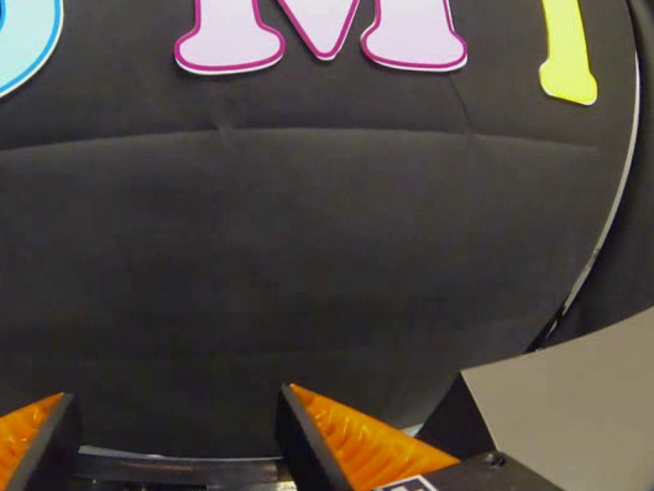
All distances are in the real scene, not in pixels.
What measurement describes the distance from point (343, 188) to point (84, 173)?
1.113 ft

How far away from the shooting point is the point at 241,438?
838 millimetres

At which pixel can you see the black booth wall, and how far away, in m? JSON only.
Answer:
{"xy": [171, 272], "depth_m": 0.539}

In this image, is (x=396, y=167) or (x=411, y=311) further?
(x=411, y=311)

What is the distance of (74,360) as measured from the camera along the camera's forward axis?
58.3 cm

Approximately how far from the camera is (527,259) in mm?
766

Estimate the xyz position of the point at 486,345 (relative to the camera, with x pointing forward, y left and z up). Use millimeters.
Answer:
(879, -393, -256)

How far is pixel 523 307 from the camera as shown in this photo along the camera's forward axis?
0.85 meters

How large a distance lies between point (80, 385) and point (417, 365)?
2.237 ft

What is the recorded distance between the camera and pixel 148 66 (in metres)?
0.39

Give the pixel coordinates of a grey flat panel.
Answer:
[616, 396]

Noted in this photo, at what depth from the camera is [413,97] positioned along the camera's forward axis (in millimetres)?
506

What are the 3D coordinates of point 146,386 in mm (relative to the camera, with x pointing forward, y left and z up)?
(659, 316, -309)

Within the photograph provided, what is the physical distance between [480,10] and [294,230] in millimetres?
472

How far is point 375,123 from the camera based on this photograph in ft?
1.67

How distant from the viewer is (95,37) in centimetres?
34.4

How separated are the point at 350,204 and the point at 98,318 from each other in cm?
43.1

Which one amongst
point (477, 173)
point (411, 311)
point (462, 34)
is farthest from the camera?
point (411, 311)

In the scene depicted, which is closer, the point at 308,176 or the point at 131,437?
the point at 308,176
